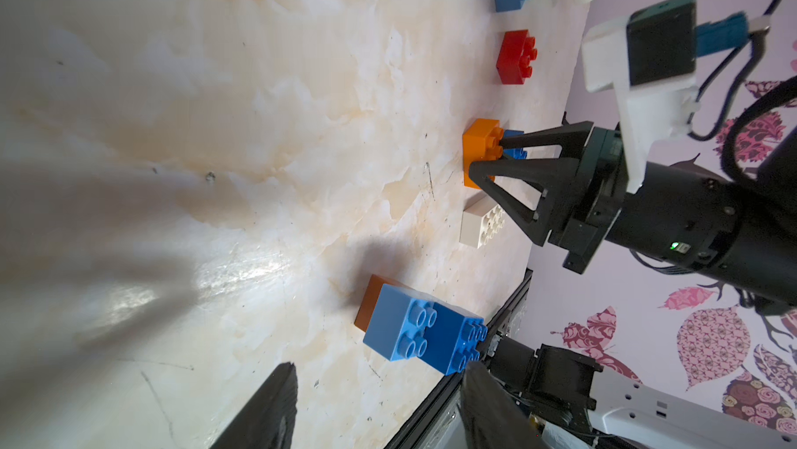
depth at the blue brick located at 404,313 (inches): 5.7
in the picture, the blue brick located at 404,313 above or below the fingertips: above
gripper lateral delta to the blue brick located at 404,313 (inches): right: 0.5
